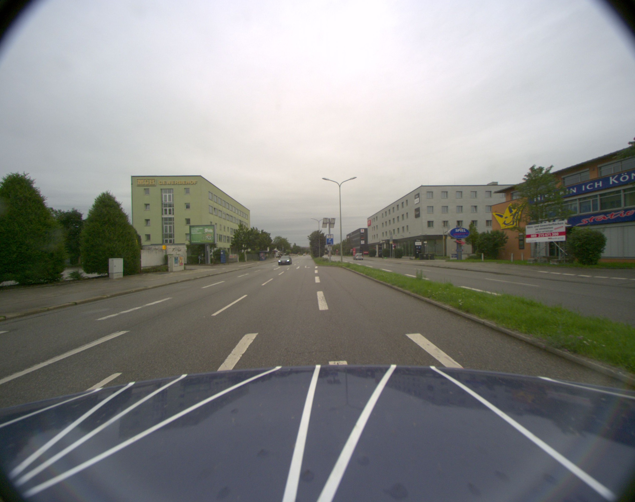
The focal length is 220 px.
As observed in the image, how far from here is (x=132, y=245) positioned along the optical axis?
16998 mm

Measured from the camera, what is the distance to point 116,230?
53.4 ft

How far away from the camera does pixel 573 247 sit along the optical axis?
637 inches

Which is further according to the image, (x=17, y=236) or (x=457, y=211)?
(x=457, y=211)

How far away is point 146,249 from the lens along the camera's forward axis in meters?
35.2

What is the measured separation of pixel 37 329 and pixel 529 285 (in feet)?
60.5

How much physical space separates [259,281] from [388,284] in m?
8.26

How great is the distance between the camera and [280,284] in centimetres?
1268

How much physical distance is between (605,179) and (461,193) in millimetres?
28848

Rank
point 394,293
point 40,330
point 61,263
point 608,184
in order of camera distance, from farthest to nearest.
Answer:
1. point 608,184
2. point 61,263
3. point 394,293
4. point 40,330

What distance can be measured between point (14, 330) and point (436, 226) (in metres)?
53.4

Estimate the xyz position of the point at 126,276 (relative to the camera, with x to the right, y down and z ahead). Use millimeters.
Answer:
(-14514, 1707, 16785)

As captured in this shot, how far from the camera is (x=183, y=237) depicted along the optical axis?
159 feet

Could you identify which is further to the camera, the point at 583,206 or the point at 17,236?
the point at 583,206

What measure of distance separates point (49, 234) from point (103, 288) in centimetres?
396

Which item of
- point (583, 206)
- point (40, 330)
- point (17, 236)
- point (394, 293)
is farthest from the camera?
point (583, 206)

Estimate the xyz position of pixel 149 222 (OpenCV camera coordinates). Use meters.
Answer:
(-37.60, -6.82, 49.46)

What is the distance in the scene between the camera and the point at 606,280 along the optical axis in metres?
11.5

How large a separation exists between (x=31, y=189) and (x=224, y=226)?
50.3 meters

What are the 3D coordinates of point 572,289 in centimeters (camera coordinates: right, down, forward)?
(1122, 159, 984)

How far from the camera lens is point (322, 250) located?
64339 millimetres

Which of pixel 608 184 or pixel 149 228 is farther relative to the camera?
pixel 149 228

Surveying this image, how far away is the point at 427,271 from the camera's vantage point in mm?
19500
